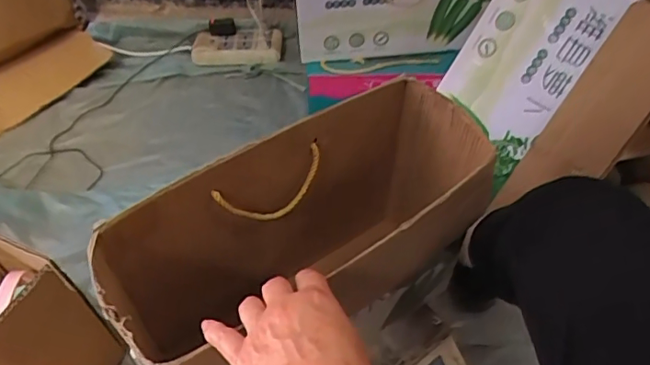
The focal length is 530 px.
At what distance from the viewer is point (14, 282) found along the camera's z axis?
61.0 cm

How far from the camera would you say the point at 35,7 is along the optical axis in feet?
3.719

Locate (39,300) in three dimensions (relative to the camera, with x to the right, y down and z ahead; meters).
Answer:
(-0.306, 0.126, 0.566)

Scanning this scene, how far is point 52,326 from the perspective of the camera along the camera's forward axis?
2.017 ft

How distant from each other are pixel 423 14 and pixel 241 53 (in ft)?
1.371

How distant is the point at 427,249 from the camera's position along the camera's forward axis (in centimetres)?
50.2

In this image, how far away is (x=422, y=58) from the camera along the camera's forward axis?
3.191 ft

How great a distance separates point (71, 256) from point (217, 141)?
0.343 m

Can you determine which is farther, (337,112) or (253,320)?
(337,112)

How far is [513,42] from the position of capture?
75.7cm

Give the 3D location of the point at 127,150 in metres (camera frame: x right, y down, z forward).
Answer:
(-0.385, -0.063, 1.035)

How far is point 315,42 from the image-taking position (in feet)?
3.056

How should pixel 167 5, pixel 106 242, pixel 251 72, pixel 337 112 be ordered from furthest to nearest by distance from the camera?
pixel 167 5 → pixel 251 72 → pixel 337 112 → pixel 106 242

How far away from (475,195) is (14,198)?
76.2 centimetres

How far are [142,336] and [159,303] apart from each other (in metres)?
0.188

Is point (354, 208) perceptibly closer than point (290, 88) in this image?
Yes

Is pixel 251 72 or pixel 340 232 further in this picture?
pixel 251 72

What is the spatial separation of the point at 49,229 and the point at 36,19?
0.525 metres

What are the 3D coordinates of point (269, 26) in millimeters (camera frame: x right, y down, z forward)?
(-128, -361, 1238)

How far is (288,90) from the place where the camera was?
1121 millimetres

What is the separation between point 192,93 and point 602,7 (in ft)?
2.446

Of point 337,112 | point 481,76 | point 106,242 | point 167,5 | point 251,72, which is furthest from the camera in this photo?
point 167,5

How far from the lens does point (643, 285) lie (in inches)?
36.20
